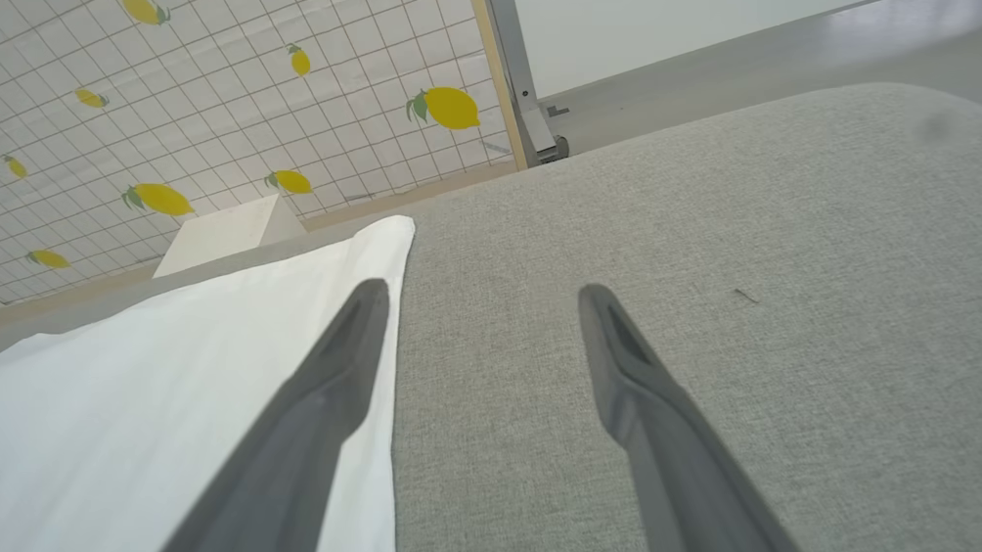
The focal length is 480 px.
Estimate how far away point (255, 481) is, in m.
0.064
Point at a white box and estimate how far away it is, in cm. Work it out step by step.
Position in the image: (227, 234)
Edges: (168, 250), (293, 213)
Size in pixels = √((293 − 168)² + (250 − 213)²) = 130 px
Real size ≈ 23.5 cm
Distance = focal length × real size / size in pixels = 480 × 23.5 / 130 = 86.8 cm
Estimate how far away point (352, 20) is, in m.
0.692
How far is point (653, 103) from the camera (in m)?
0.959
